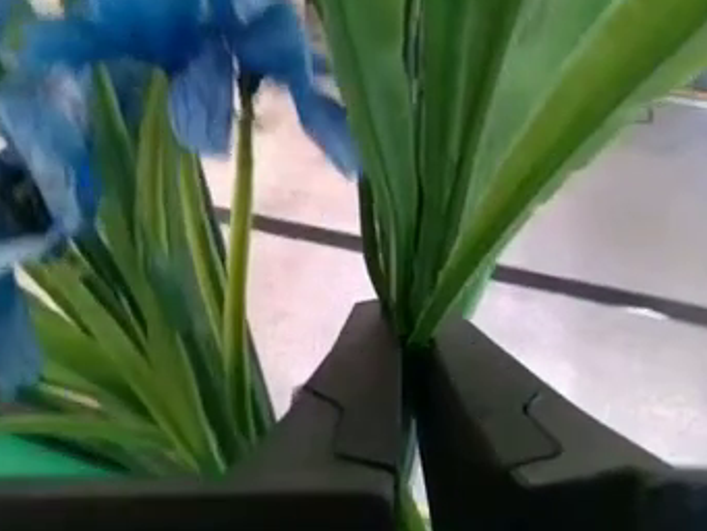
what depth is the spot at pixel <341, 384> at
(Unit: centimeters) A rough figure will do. 8 cm
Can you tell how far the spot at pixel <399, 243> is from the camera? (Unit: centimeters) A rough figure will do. 10 cm
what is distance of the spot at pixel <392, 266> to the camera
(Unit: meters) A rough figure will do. 0.10 m
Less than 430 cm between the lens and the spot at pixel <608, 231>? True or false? True
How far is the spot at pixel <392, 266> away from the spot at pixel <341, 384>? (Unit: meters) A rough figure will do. 0.03 m
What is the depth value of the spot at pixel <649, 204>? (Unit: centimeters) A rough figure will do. 209 cm
